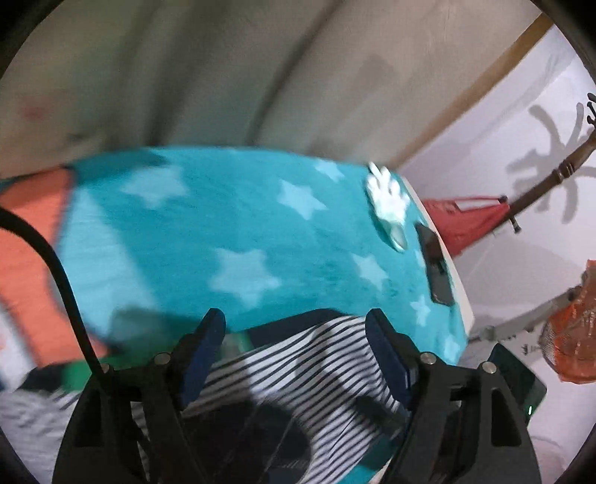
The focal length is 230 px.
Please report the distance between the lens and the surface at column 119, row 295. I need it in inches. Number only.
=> 4.8
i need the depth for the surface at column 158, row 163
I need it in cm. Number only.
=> 17.7
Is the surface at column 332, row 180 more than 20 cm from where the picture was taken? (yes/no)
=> yes
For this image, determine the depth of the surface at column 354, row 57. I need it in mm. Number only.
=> 171
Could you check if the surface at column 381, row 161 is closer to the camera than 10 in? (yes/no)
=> no
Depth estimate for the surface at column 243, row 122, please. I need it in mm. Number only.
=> 220
